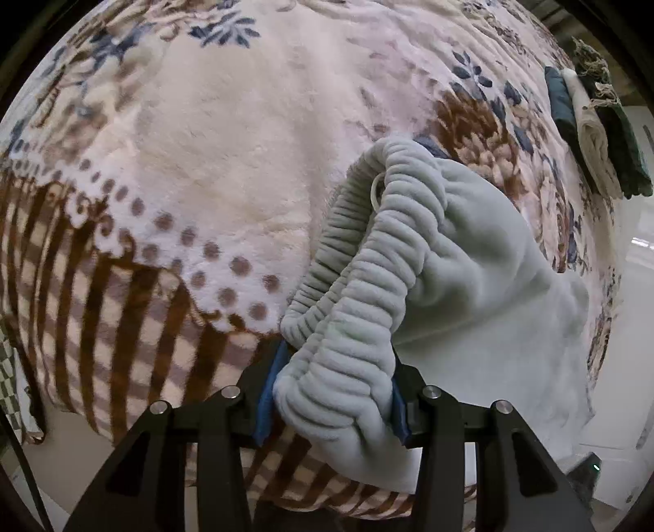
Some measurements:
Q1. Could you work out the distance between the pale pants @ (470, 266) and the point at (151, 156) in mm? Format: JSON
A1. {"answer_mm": 199}

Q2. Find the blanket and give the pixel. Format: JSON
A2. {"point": [196, 172]}

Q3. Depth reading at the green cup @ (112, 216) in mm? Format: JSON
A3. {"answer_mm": null}

